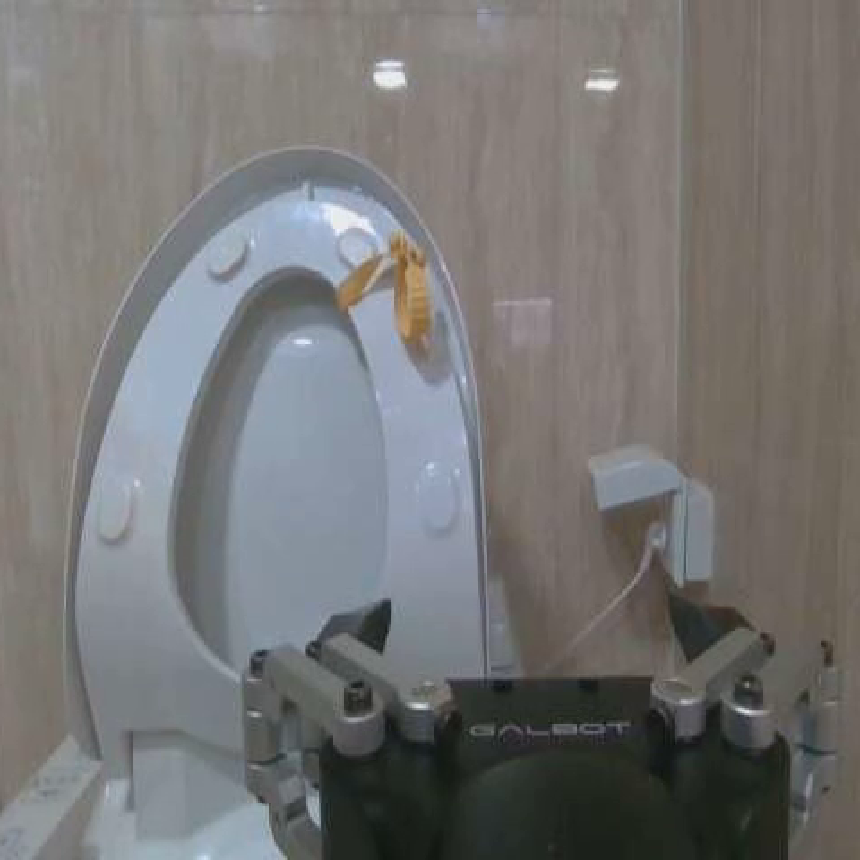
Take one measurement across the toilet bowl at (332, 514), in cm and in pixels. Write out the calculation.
True size ~ 38.1 cm
Endpoints: (74, 492), (483, 527)
Size in pixels = sqrt((483 - 74)**2 + (527 - 492)**2) = 410 px
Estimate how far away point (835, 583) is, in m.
0.494
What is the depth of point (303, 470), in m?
0.601
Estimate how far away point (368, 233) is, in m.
0.580
